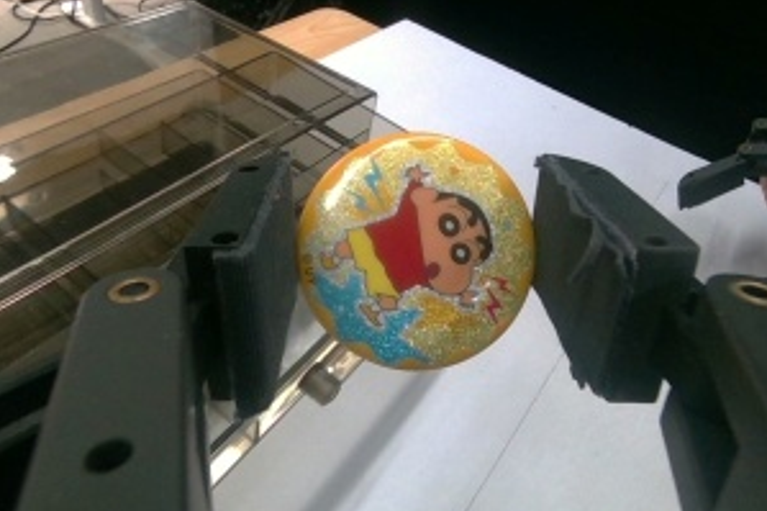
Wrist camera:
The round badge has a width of 1.6 in.
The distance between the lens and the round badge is 3.6 in.
